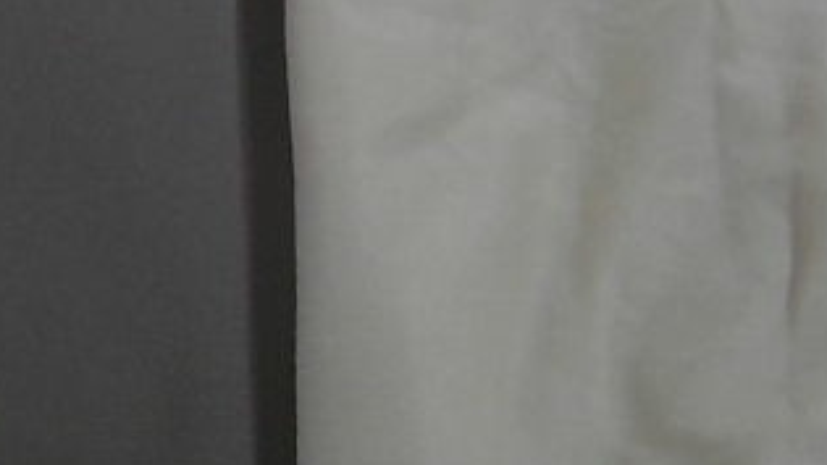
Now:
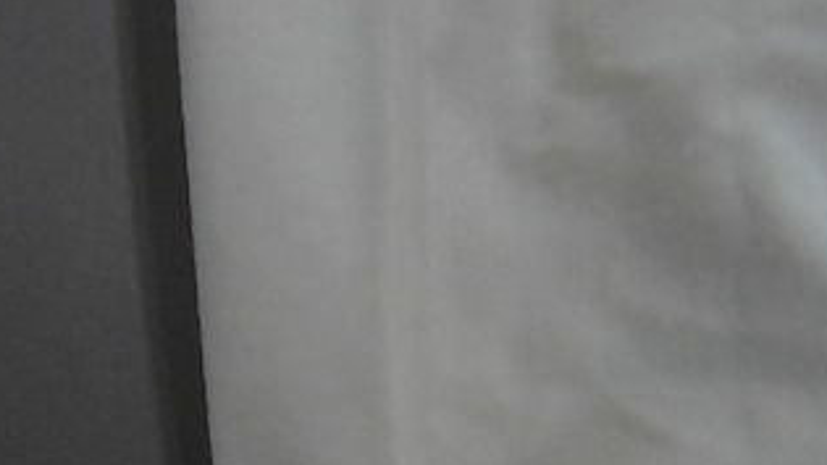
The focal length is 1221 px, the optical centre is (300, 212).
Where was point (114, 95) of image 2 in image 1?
[249, 443]
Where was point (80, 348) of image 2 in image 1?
out of view
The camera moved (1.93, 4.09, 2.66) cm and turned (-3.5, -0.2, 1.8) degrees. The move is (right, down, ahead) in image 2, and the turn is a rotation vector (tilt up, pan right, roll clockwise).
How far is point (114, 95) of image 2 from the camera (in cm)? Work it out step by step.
Match in image 1: (249, 443)
Lens distortion: small
Corrected for the turn = (249, 443) rotated by (3.5, 0.2, -1.8) degrees = (260, 368)
Disparity in y = 368 - 95 = 273 px
Pixels from centre = 368 - 212 = 156 px
Depth = (focal length * move down - pixels from centre * move ahead) / disparity = (1221 * 4.09 - 156 * 2.66) / 273 = (4993.89 - 414.96) / 273 = 4578.93 / 273 = 16.8 cm
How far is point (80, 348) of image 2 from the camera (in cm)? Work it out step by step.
Match in image 1: out of view, so can't triangulate
Estimated depth: about 16.2 cm
